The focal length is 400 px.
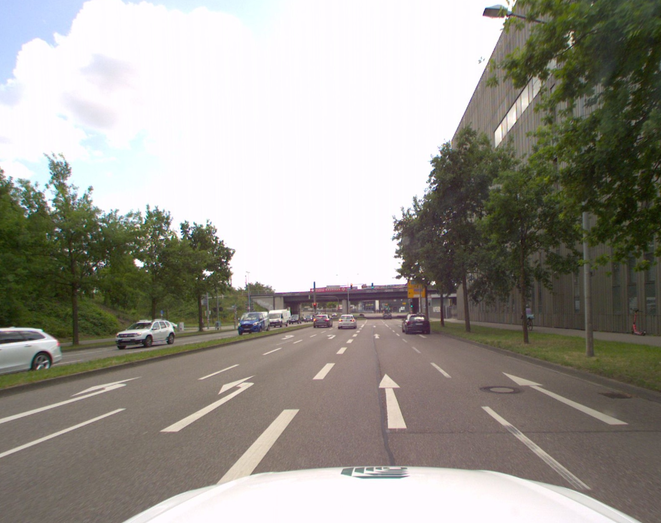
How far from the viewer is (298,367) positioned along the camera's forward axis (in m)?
11.5

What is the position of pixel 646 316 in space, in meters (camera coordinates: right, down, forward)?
(15.02, 2.52, 17.66)

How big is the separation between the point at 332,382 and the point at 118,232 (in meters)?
28.0

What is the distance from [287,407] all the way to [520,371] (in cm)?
633

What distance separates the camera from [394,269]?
44.2 meters

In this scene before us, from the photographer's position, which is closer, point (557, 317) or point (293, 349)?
point (293, 349)

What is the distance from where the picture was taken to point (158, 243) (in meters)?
36.7

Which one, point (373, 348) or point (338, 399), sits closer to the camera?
point (338, 399)

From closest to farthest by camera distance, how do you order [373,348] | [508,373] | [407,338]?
[508,373] < [373,348] < [407,338]

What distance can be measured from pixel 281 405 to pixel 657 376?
715cm

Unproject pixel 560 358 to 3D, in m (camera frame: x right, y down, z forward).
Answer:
(6.22, 2.57, 10.15)

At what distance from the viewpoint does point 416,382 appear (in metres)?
8.53

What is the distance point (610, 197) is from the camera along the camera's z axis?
8.38 meters

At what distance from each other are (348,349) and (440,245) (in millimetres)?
10312

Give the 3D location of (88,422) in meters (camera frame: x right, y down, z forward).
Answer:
(-3.48, 2.33, 6.01)

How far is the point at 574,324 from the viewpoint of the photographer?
24284mm

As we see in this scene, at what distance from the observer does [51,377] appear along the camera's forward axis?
977 centimetres

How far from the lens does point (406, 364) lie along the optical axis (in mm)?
11629

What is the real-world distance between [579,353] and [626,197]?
478 cm

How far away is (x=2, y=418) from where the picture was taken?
6.46 m

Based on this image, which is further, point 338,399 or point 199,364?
point 199,364

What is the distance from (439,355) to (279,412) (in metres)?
8.95

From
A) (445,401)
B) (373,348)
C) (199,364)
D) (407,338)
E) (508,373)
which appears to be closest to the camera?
(445,401)
